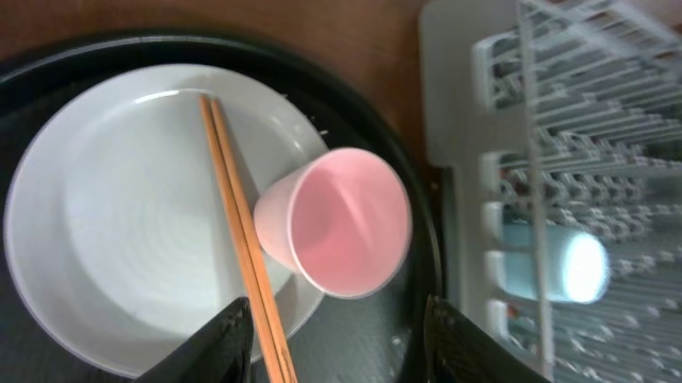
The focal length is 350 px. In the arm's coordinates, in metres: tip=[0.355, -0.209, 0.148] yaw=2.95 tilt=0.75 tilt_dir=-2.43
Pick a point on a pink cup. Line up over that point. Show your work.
Pink cup: at (341, 222)
Where the gripper would land: (221, 264)
Error right in the image: about 0.058 m
Error up in the image: about 0.028 m
Image right, in the arm's axes = (cos(yaw), sin(yaw)) = (cos(2.95), sin(2.95)) = (-0.982, 0.190)
Image up, in the arm's axes = (-sin(yaw), cos(yaw)) = (-0.190, -0.982)
Move = error right * image right + error up * image up = 0.058 * (-0.982, 0.190) + 0.028 * (-0.190, -0.982) = (-0.062, -0.016) m
New position = tip + move = (0.355, -0.209) + (-0.062, -0.016) = (0.293, -0.225) m
Length of the move = sqrt((-0.062)^2 + (-0.016)^2) = 0.064 m
Lined up before moving (within 0.02 m)? 0.064 >= 0.02, so no
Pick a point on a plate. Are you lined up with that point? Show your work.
Plate: at (108, 214)
Where the gripper would land: (221, 264)
Error right in the image: about -0.066 m
Error up in the image: about 0.031 m
Image right, in the arm's axes = (cos(yaw), sin(yaw)) = (cos(2.95), sin(2.95)) = (-0.982, 0.190)
Image up, in the arm's axes = (-sin(yaw), cos(yaw)) = (-0.190, -0.982)
Move = error right * image right + error up * image up = -0.066 * (-0.982, 0.190) + 0.031 * (-0.190, -0.982) = (0.059, -0.043) m
New position = tip + move = (0.355, -0.209) + (0.059, -0.043) = (0.414, -0.252) m
Length of the move = sqrt(0.059^2 + (-0.043)^2) = 0.073 m
Lined up (within 0.02 m)? 0.073 >= 0.02, so no
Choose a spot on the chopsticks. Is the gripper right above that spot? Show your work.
Chopsticks: at (240, 239)
Where the gripper would land: (221, 264)
Error right in the image: about 0.008 m
Error up in the image: about 0.017 m
Image right, in the arm's axes = (cos(yaw), sin(yaw)) = (cos(2.95), sin(2.95)) = (-0.982, 0.190)
Image up, in the arm's axes = (-sin(yaw), cos(yaw)) = (-0.190, -0.982)
Move = error right * image right + error up * image up = 0.008 * (-0.982, 0.190) + 0.017 * (-0.190, -0.982) = (-0.011, -0.015) m
New position = tip + move = (0.355, -0.209) + (-0.011, -0.015) = (0.344, -0.224) m
Length of the move = sqrt((-0.011)^2 + (-0.015)^2) = 0.019 m
Lined up (within 0.02 m)? 0.019 < 0.02, so yes
